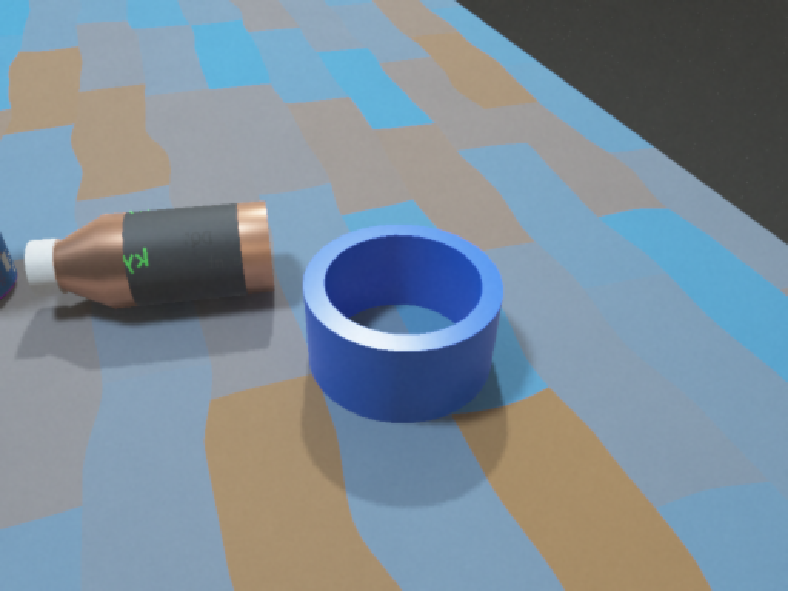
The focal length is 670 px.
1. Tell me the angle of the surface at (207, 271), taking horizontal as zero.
About 78°.
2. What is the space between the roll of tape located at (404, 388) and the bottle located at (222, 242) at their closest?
About 2.8 cm.
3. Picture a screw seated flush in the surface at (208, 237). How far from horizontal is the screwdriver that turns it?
About 53°.
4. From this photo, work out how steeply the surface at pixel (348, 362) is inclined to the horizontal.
About 90°.
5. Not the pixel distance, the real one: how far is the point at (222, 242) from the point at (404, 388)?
About 12.6 cm.
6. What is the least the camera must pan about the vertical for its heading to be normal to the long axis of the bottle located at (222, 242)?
About 12°.
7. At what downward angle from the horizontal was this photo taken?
About 40°.
